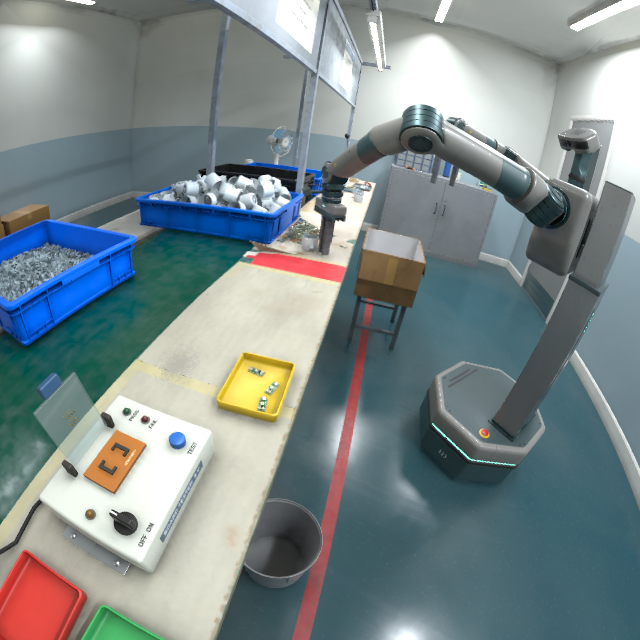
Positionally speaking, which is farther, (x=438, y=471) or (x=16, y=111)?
(x=16, y=111)

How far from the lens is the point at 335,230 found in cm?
134.3

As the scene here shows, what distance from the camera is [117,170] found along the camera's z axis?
12.614 feet

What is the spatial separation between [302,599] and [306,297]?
93.3 cm

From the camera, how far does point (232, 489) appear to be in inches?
15.02

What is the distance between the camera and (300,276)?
926 mm

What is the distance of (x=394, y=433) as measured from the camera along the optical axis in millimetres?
1430

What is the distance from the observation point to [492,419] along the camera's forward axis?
1182 millimetres

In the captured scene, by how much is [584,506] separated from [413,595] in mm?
1013

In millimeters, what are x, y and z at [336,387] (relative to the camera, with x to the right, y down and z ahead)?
(83, 339, 1642)

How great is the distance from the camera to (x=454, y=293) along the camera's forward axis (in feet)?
9.275

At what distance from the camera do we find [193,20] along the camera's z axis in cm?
285.4

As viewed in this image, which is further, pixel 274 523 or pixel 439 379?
pixel 439 379

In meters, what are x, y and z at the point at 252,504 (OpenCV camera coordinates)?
(-0.085, 0.233, 0.368)

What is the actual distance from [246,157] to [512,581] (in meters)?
4.583

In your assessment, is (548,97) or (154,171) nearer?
(548,97)

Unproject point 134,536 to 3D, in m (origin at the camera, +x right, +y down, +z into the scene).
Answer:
(-0.194, 0.227, 0.257)

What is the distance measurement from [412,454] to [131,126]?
529.1 centimetres

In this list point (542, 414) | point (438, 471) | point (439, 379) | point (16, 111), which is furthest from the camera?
point (16, 111)

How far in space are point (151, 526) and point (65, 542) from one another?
0.142 meters

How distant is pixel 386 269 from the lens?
1657 mm

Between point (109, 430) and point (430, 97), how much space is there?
159.79 inches

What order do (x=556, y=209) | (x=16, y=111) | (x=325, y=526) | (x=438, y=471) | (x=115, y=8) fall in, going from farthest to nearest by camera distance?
(x=115, y=8) → (x=16, y=111) → (x=438, y=471) → (x=325, y=526) → (x=556, y=209)
